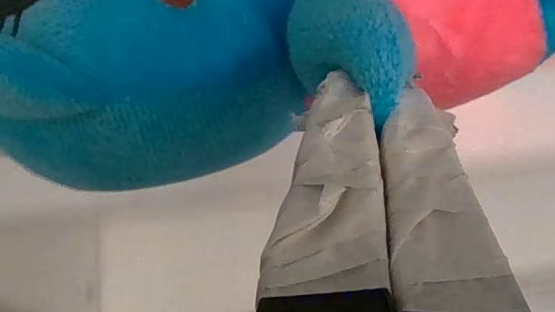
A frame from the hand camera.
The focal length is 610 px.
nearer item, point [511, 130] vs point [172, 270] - point [511, 130]
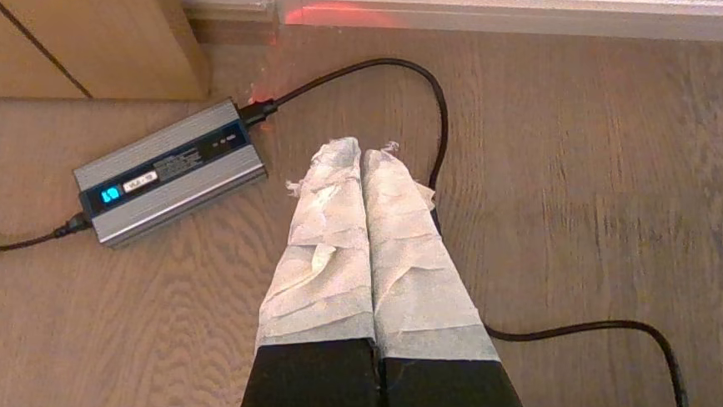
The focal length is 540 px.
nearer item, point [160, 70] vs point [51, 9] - point [51, 9]
